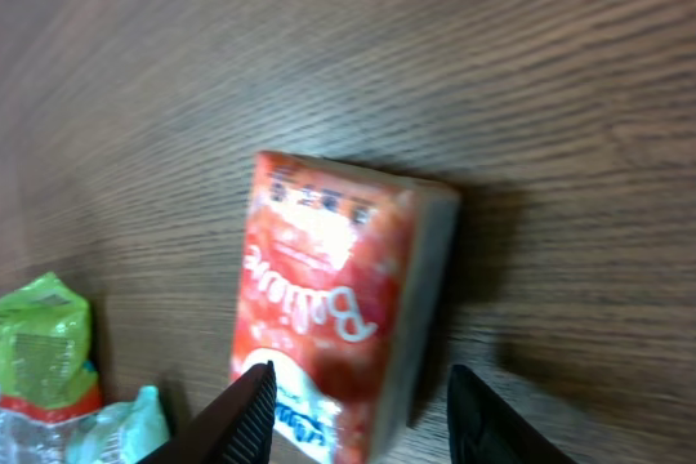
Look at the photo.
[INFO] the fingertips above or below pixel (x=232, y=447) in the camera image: above
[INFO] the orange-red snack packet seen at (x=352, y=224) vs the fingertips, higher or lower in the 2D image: higher
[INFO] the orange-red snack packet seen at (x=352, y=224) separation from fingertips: 4 cm
